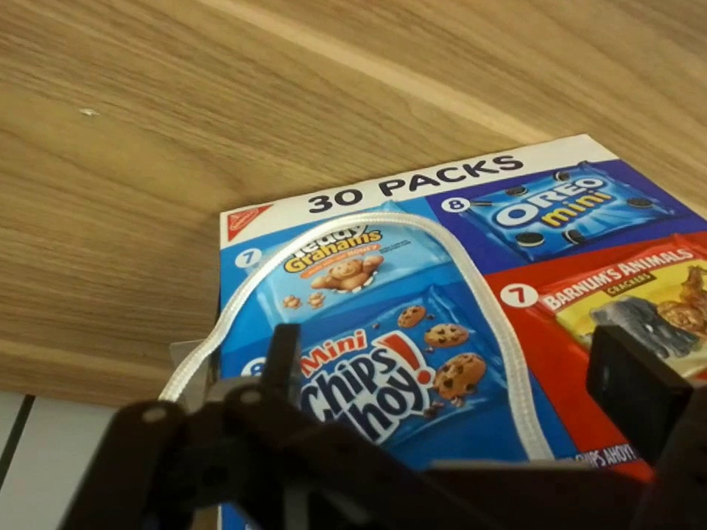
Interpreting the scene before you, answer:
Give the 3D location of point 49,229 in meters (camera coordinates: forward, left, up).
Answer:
(0.327, 0.186, 0.022)

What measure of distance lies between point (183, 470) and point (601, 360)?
11.4 centimetres

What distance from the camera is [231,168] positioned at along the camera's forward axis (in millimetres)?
324

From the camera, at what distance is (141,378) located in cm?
42.0

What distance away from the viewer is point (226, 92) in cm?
29.6

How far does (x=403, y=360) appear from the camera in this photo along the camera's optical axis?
0.208 m

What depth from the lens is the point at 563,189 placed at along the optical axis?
29.6 cm

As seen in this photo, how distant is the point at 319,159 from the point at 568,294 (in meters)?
0.169

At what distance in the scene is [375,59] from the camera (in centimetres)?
29.9

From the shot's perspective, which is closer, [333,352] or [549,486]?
[549,486]

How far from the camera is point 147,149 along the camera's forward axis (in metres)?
0.308

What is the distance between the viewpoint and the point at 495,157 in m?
0.340

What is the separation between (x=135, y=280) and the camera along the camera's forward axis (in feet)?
1.183

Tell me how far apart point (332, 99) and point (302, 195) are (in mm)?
63

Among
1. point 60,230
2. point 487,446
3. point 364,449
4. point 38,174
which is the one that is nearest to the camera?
point 364,449

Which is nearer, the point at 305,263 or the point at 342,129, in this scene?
the point at 305,263

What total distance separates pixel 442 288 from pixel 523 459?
0.290ft

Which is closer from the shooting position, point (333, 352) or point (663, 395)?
point (663, 395)

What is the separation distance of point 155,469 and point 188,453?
17 millimetres

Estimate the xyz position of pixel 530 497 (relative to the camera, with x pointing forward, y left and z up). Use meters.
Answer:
(0.088, -0.029, -0.038)

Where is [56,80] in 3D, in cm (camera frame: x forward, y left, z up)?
(27.7, 15.3, 9.5)

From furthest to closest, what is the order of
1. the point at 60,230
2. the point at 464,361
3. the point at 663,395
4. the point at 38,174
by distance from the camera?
the point at 60,230, the point at 38,174, the point at 464,361, the point at 663,395

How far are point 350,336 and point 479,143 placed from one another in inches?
6.99
